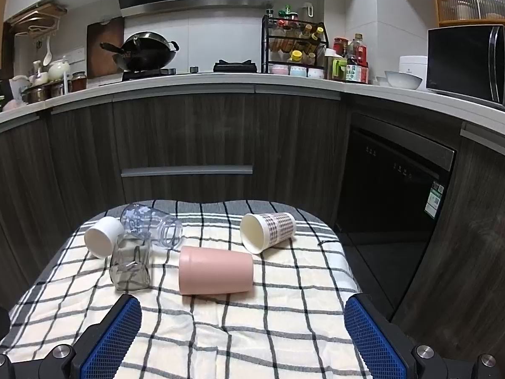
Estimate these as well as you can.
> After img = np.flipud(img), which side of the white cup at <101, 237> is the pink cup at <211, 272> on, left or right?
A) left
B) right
B)
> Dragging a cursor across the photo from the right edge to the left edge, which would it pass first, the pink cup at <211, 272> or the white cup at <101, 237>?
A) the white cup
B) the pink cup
B)
